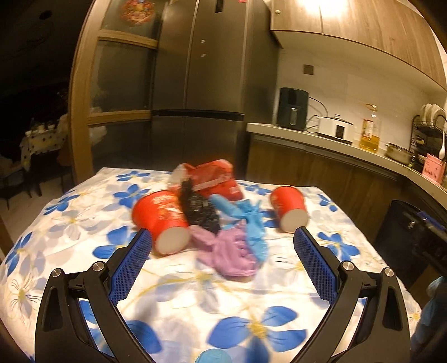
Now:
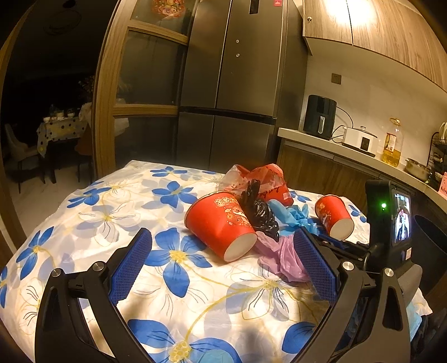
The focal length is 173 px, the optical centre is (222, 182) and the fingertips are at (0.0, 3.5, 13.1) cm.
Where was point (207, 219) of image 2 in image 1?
[144, 215]
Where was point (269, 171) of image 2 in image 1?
[216, 167]
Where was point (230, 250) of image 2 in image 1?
[161, 243]
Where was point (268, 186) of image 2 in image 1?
[217, 182]
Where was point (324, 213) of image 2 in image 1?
[276, 204]
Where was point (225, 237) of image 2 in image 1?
[156, 231]
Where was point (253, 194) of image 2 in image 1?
[187, 190]
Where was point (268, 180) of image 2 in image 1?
[218, 176]
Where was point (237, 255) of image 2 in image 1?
[175, 248]
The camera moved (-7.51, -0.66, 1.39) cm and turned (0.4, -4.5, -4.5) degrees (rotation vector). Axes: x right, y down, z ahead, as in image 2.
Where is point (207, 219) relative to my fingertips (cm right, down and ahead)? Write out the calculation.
In image 1: (144, 215)
Lens distortion: too large to triangulate
Estimated depth ~ 21.6 cm
Right of the camera = (x - centre x) * depth / focal length = (207 - 222) * 21.6 / 173 = -1.9 cm
Down from the camera = (y - centre y) * depth / focal length = (219 - 182) * 21.6 / 173 = 4.6 cm
Offset = (right, down, depth) - fingertips = (-1.9, 4.6, 21.6) - (0.0, 3.5, 13.1) = (-1.9, 1.1, 8.5) cm
Would the fingertips close on that exact spot? no
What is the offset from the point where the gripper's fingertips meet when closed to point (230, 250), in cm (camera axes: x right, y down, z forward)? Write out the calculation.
In image 1: (161, 243)
Lens distortion: too large to triangulate
Estimated depth ~ 18.9 cm
Right of the camera ~ 1.0 cm
Down from the camera ~ 7.8 cm
Offset = (right, down, depth) - fingertips = (1.0, 7.8, 18.9) - (0.0, 3.5, 13.1) = (1.0, 4.3, 5.8) cm
Would the fingertips close on that exact spot? no
